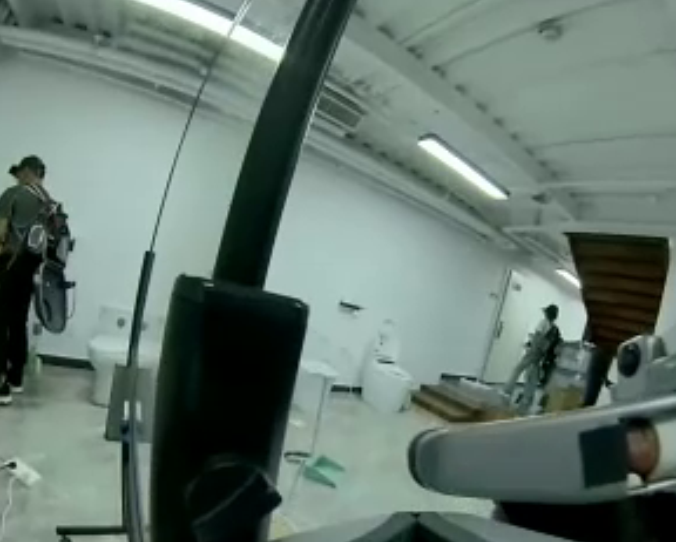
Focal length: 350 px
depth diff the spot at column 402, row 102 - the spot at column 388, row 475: 0.8 m
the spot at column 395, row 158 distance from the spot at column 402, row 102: 1.2 m
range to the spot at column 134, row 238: 3.2 m
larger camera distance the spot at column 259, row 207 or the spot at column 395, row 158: the spot at column 395, row 158
